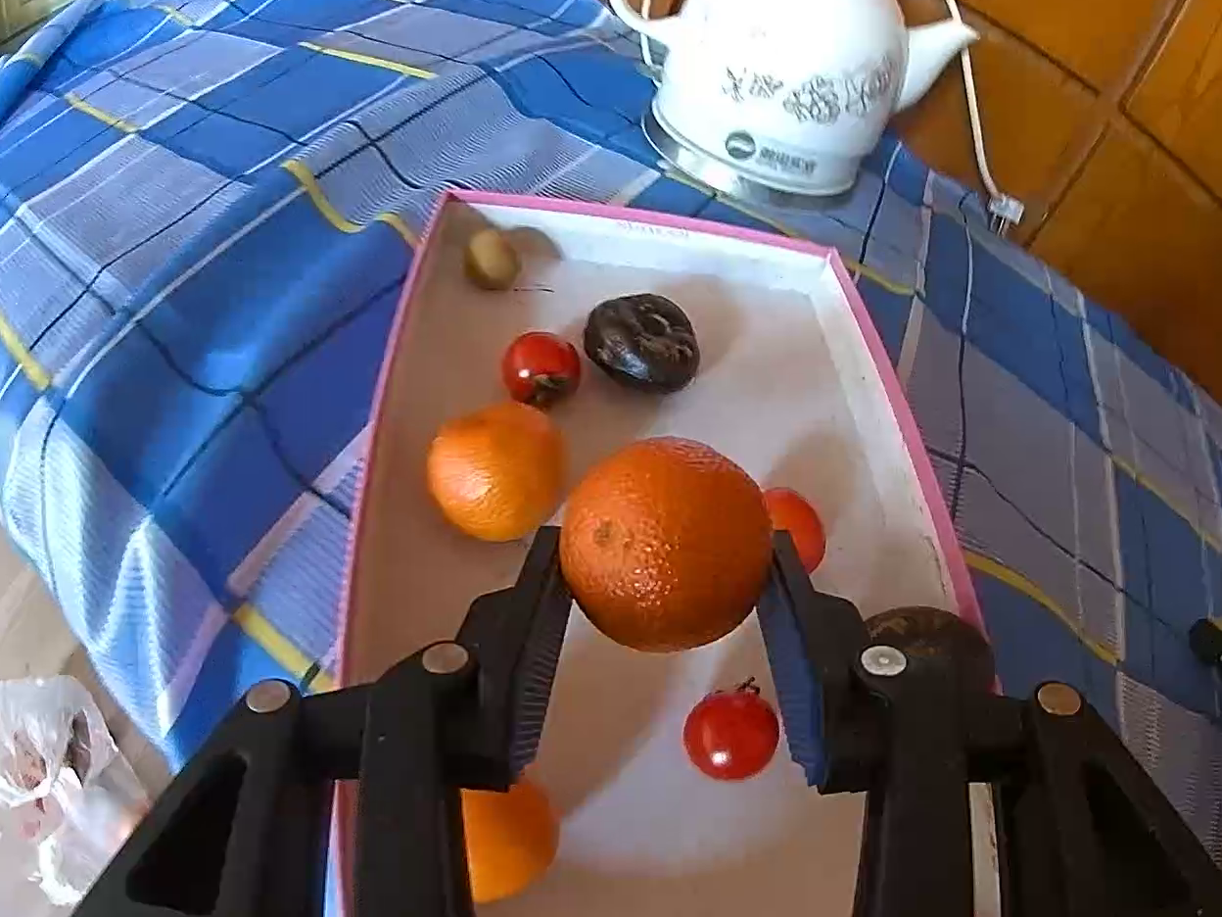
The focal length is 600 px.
the dark wrinkled fruit near (641, 340) - width: 1.7 inches.
shallower of the white ceramic kettle and the kiwi: The kiwi.
viewer distance to the brown fruit near (925, 638): 6.3 inches.
closest to lens, the pink-rimmed white box or the dark wrinkled fruit near (641, 340): The dark wrinkled fruit.
3D distance between the dark wrinkled fruit near (641, 340) and the pink-rimmed white box near (855, 316): 4.2 inches.
